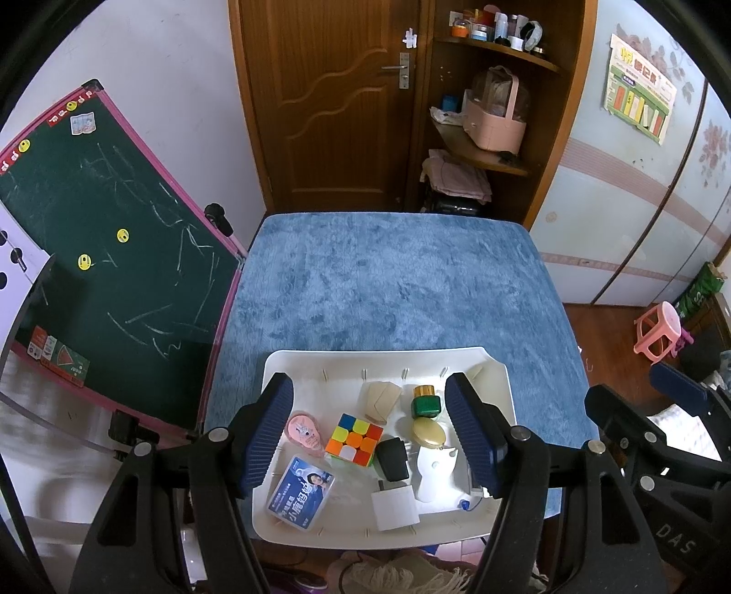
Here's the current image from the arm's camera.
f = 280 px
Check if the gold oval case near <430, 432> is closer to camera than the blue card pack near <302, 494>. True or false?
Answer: false
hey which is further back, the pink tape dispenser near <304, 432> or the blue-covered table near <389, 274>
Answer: the blue-covered table
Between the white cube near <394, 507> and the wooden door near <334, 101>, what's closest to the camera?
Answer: the white cube
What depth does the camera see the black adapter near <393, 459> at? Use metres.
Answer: 0.324 m
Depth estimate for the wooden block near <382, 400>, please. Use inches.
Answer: 14.6 in
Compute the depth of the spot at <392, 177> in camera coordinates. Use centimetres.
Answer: 144.2 cm
